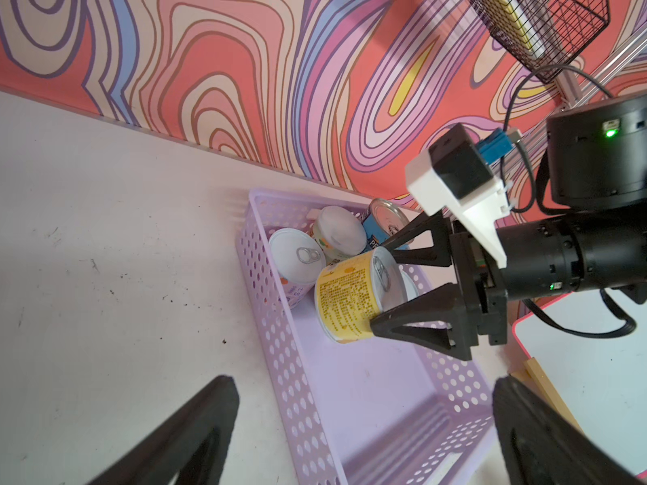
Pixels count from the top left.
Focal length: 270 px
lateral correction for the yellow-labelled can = Left.
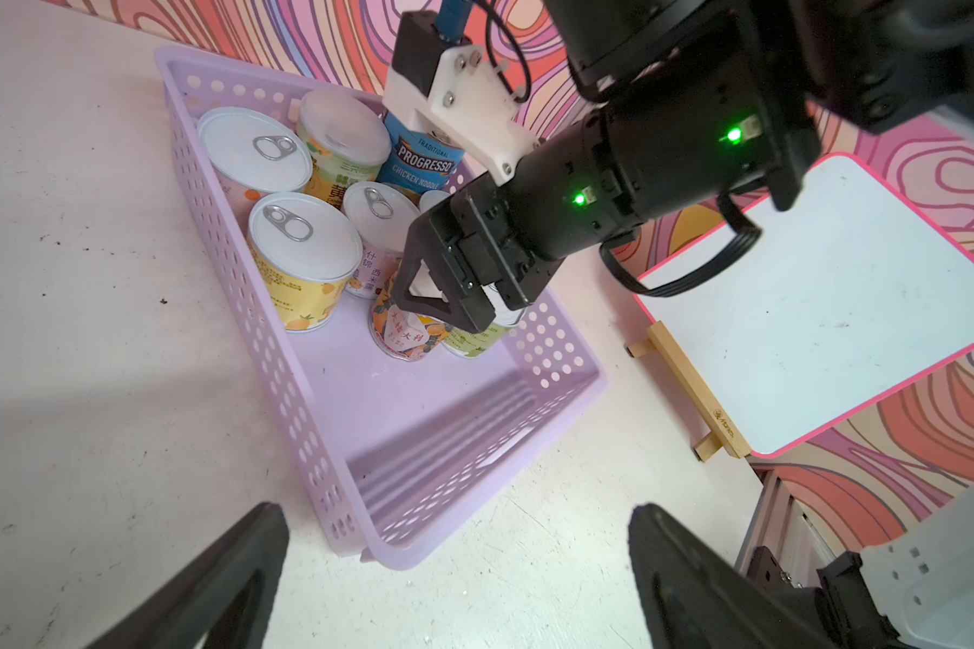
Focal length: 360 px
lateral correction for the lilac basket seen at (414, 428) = Left.
